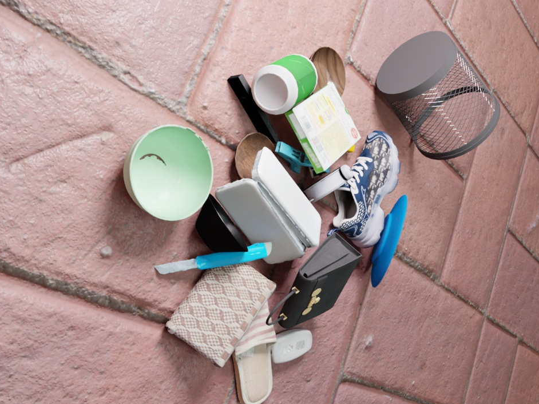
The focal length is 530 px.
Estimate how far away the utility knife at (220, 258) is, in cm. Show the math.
Edges: (158, 272), (271, 248)
Physical size across the view ≈ 20.4 cm
Size in pixels = √((271 − 158)² + (272 − 248)²) = 116 px
Distance = focal length × physical size / size in pixels = 530 × 20.4 / 116 = 93.2 cm
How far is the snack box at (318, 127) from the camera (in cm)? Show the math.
Edges: (307, 97), (339, 158)
Physical size across the view ≈ 13.5 cm
Size in pixels = √((339 − 307)² + (158 − 97)²) = 69 px
Distance = focal length × physical size / size in pixels = 530 × 13.5 / 69 = 103.7 cm
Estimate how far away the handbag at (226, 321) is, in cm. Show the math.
Edges: (250, 265), (192, 347)
Physical size across the view ≈ 17.9 cm
Size in pixels = √((250 − 192)² + (347 − 265)²) = 100 px
Distance = focal length × physical size / size in pixels = 530 × 17.9 / 100 = 94.9 cm
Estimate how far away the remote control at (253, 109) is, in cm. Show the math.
Edges: (233, 75), (273, 143)
Physical size across the view ≈ 14.8 cm
Size in pixels = √((273 − 233)² + (143 − 75)²) = 79 px
Distance = focal length × physical size / size in pixels = 530 × 14.8 / 79 = 99.3 cm
